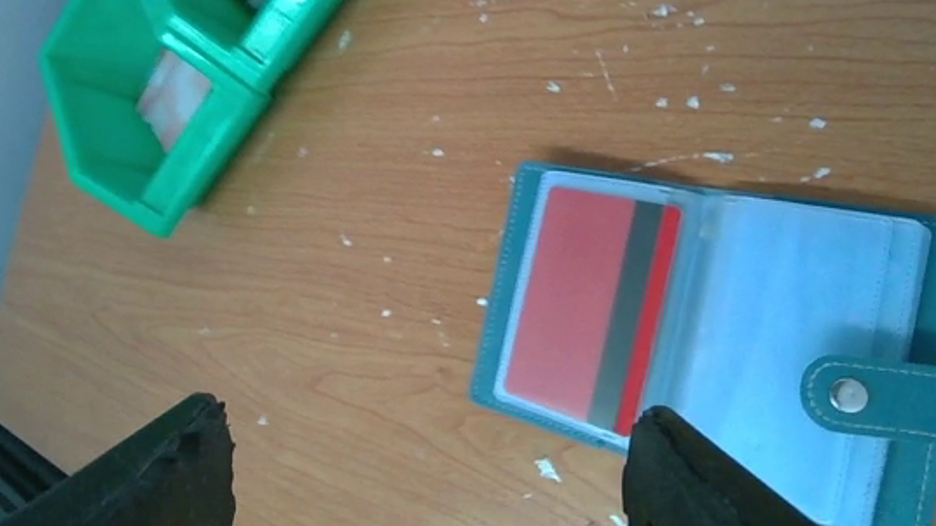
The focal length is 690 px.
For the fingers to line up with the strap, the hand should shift 13.0 cm right.
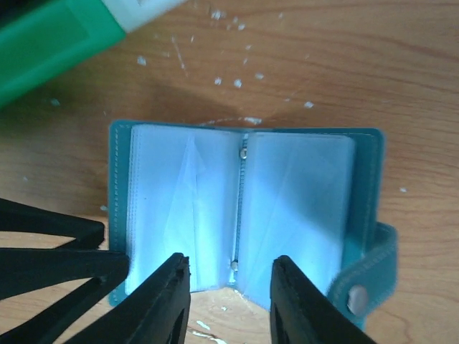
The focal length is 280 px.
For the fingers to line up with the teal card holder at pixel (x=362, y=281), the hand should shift 4.5 cm right.
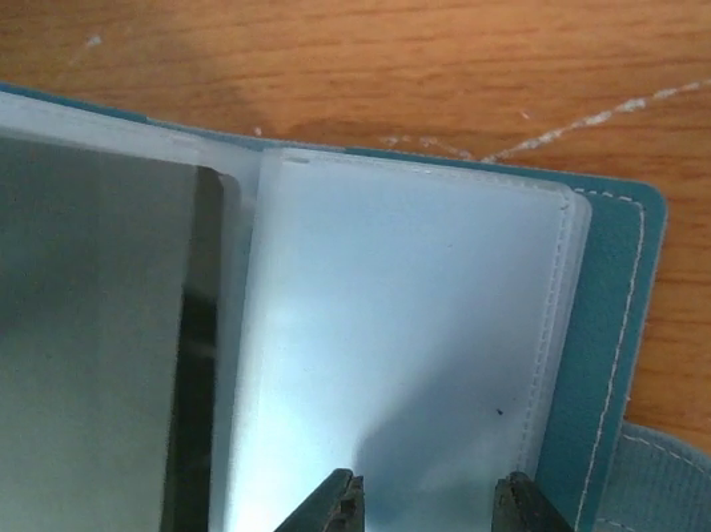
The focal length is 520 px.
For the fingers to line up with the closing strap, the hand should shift 4.1 cm right.
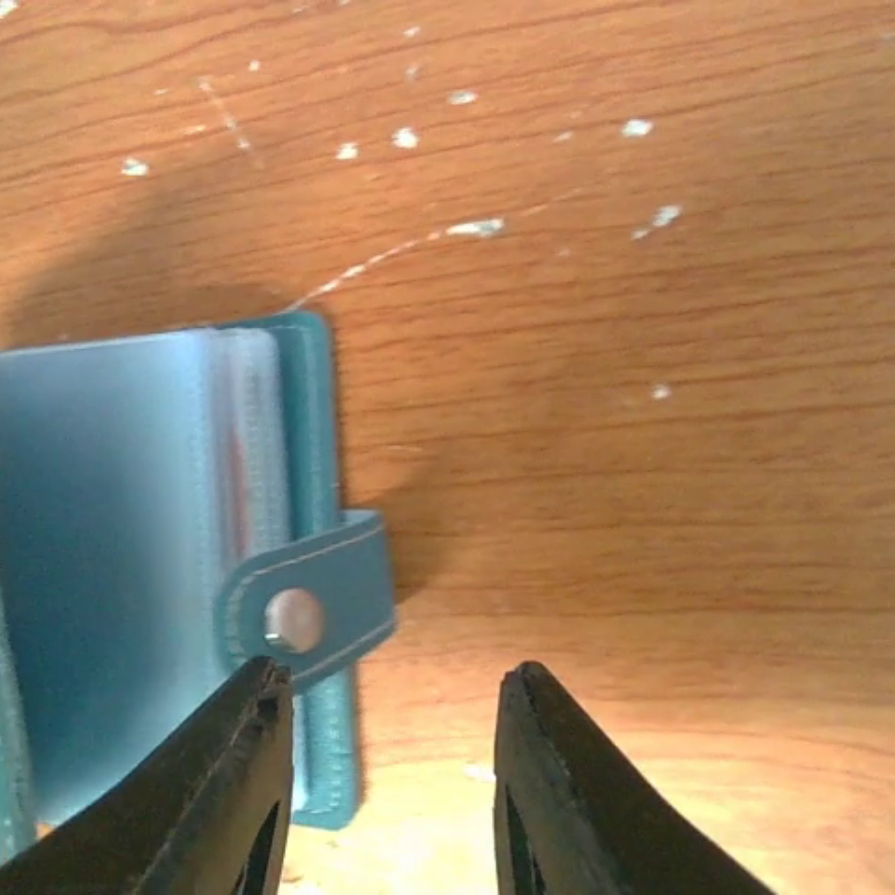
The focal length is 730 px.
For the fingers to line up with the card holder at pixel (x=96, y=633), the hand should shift 5.9 cm left.
